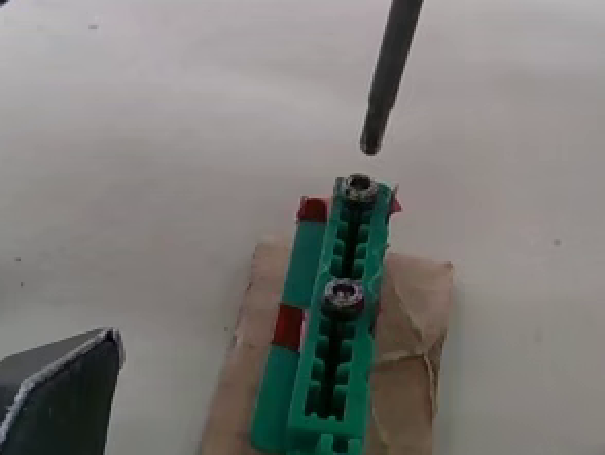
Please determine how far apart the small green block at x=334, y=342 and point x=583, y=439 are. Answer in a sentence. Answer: The actual distance between the small green block at x=334, y=342 and point x=583, y=439 is close to 3.5 cm.
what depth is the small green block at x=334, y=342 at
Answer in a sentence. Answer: From the lens, the small green block at x=334, y=342 is about 9.8 cm away.
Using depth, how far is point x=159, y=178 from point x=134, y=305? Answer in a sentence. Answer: A straight line from point x=159, y=178 to point x=134, y=305 would be 2.9 cm long.
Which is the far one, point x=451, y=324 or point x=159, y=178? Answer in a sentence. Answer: Comparing point x=451, y=324 with point x=159, y=178, the object at greater depth is point x=159, y=178.
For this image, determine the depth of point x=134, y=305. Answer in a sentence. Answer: In this image, the depth of point x=134, y=305 is roughly 11.6 cm.
